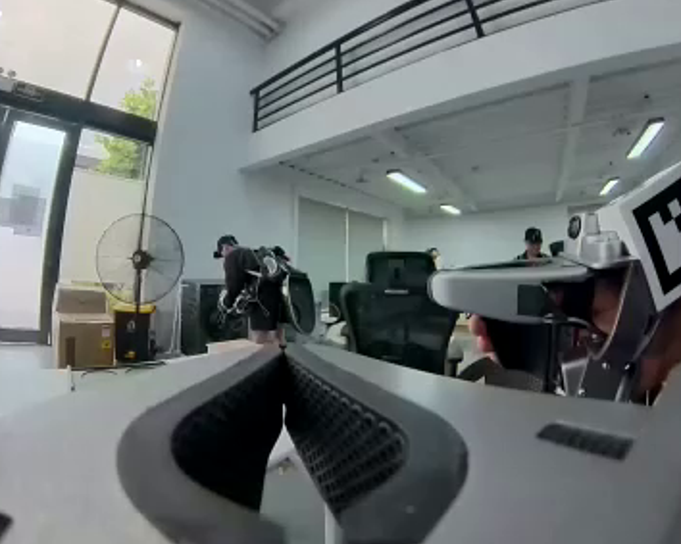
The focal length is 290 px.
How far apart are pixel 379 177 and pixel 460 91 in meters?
3.19

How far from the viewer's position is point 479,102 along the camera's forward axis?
2212 millimetres

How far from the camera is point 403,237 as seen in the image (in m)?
8.11

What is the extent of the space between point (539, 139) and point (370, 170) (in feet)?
8.63

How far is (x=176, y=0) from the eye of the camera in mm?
2511

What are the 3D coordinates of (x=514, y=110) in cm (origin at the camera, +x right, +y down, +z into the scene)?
(201.5, -165.6, 275.5)

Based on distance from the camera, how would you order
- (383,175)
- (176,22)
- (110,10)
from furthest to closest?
(383,175), (176,22), (110,10)

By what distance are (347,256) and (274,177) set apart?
8.758 feet

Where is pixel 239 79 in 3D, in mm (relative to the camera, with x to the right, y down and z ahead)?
(-1500, -2959, 3643)

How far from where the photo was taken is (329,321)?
5412mm

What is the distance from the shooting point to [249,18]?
10.835 feet

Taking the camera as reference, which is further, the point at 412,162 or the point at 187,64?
the point at 412,162

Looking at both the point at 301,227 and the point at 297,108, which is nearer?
the point at 297,108

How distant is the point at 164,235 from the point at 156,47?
2.98 m

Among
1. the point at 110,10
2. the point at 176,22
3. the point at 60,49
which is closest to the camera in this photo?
the point at 60,49

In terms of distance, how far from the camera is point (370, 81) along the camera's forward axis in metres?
2.58

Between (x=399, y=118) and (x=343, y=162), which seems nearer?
(x=399, y=118)

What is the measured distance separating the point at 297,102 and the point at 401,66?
148.0cm

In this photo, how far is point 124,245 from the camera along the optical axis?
2378mm

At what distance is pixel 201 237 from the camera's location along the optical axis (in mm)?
3468

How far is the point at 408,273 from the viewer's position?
4.234ft

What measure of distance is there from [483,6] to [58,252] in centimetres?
510.1

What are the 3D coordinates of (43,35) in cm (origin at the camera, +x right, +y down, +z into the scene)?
(-337.2, -256.9, 149.9)
